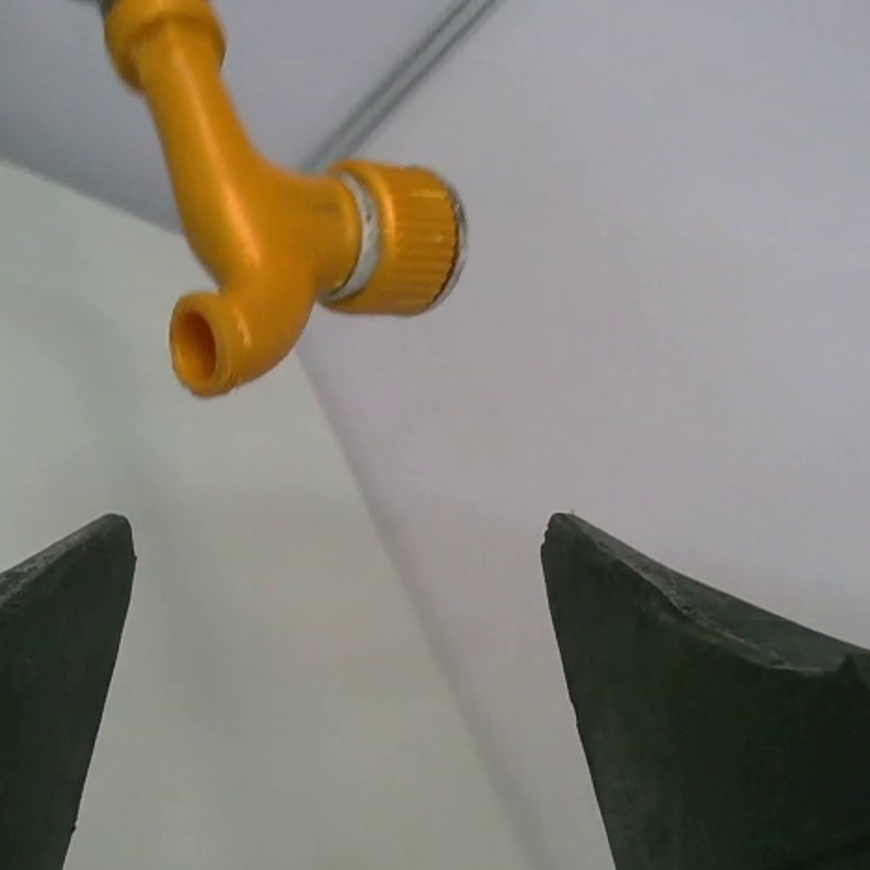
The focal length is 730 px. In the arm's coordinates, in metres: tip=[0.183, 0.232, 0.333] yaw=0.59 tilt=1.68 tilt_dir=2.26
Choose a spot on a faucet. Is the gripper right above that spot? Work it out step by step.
Faucet: at (248, 242)
Spot straight below the gripper: left of the picture
Offset right in the picture: about -0.043 m (as if seen from straight overhead; perspective puts the point's pixel right of the landing spot)
Offset up in the picture: about 0.041 m
Picture right, in the arm's axes = (cos(yaw), sin(yaw)) = (cos(0.59), sin(0.59)) = (0.831, 0.556)
Picture up, in the arm's axes = (-sin(yaw), cos(yaw)) = (-0.556, 0.831)
Move = offset right * picture right + offset up * picture up = -0.043 * (0.831, 0.556) + 0.041 * (-0.556, 0.831) = (-0.059, 0.010) m
Goal = tip + move = (0.183, 0.232) + (-0.059, 0.010) = (0.124, 0.242) m
Distance to move = sqrt((-0.059)^2 + 0.010^2) = 0.060 m
Lined up (within 0.02 m)? 0.060 >= 0.02, so no
